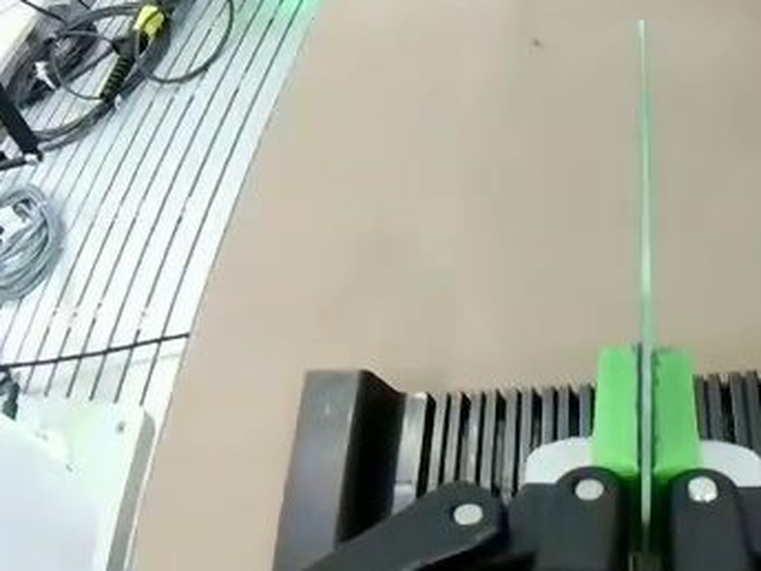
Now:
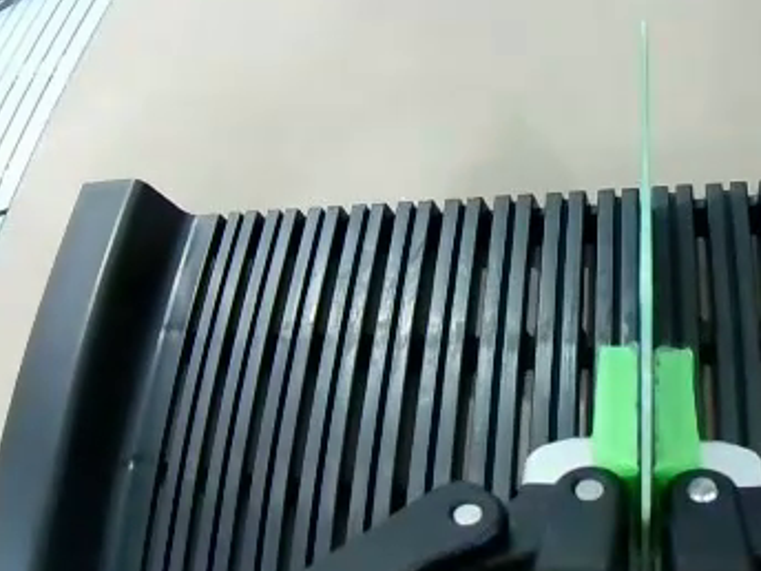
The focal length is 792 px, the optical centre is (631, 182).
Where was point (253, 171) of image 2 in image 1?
[430, 351]
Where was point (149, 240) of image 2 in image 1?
[373, 412]
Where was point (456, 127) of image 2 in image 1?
[600, 318]
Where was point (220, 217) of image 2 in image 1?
[428, 397]
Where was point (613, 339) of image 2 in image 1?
hidden
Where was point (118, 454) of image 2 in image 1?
out of view
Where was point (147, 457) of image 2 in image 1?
out of view
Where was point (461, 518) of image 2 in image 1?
on the gripper
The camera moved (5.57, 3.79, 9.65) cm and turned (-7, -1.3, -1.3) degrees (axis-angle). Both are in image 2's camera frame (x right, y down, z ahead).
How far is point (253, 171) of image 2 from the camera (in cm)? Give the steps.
In image 1: (430, 351)
Lens distortion: too large to triangulate
Depth ≈ 28.3 cm
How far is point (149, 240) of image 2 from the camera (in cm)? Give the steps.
In image 1: (373, 412)
Lens distortion: too large to triangulate
Depth ≈ 22.6 cm
